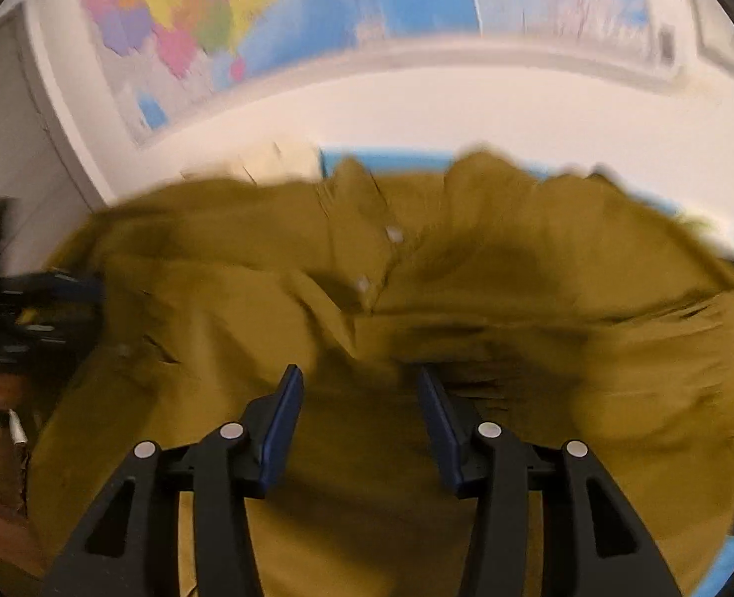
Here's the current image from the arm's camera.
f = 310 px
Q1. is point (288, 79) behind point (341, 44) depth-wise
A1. Yes

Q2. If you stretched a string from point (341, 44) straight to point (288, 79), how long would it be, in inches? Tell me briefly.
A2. Roughly 3.3 in in a straight line.

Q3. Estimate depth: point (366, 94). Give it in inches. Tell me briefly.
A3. Around 9.5 in.

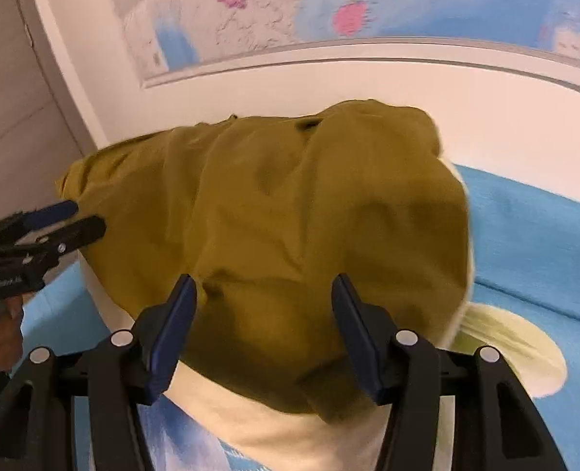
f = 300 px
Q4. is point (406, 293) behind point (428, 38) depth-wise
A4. No

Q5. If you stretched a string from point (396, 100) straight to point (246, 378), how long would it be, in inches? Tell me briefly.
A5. Roughly 9.6 in in a straight line.

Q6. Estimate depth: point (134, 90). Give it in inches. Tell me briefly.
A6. Around 22.5 in.

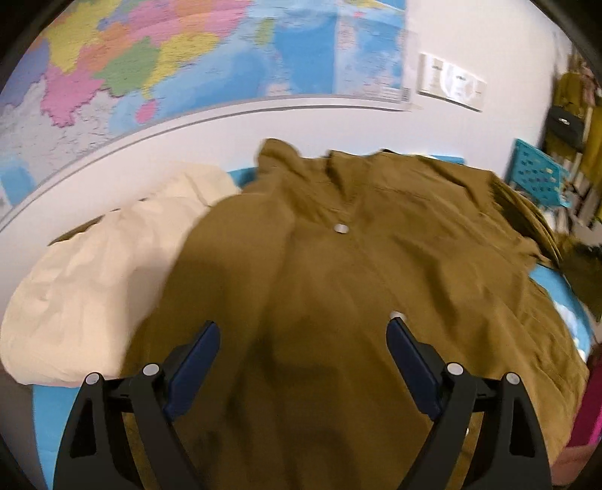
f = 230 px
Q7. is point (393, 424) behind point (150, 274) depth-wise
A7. No

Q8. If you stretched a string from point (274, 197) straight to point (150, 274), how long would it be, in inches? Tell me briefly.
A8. Roughly 5.5 in in a straight line.

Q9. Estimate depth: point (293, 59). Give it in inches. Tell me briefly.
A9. Around 9.3 in.

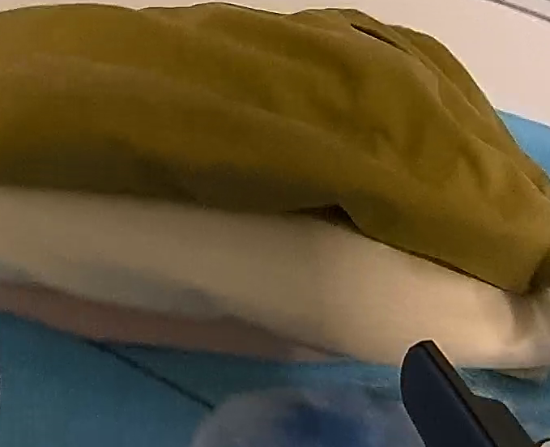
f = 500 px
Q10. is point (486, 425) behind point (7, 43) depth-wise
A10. No

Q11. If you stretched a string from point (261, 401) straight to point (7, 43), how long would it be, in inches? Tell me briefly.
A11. Roughly 8.8 in in a straight line.

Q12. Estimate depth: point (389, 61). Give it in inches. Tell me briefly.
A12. Around 8.6 in.

